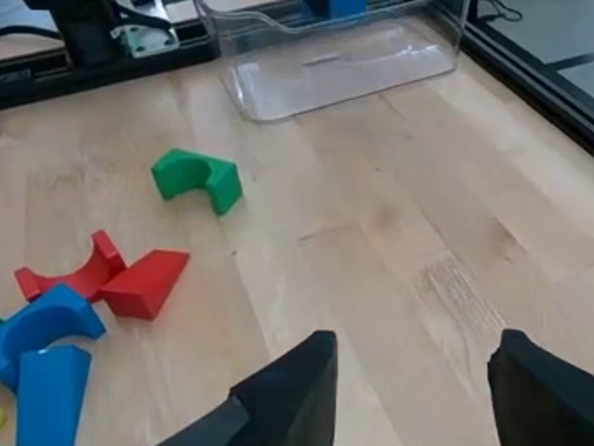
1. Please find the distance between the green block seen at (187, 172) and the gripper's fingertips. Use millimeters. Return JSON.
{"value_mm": 359}
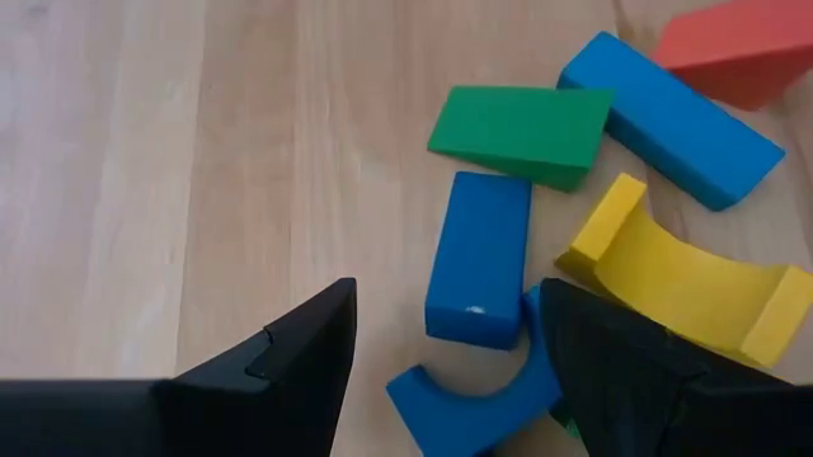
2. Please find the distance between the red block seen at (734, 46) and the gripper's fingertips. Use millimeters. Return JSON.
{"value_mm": 133}
